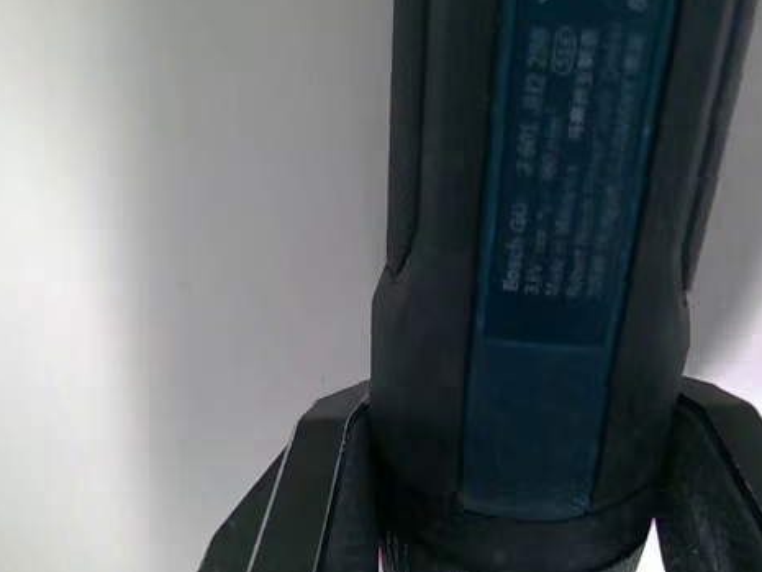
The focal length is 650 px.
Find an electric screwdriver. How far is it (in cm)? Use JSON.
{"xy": [564, 94], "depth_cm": 5.7}
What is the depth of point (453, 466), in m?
0.072
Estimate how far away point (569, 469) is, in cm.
7.0
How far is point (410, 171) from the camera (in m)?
0.066
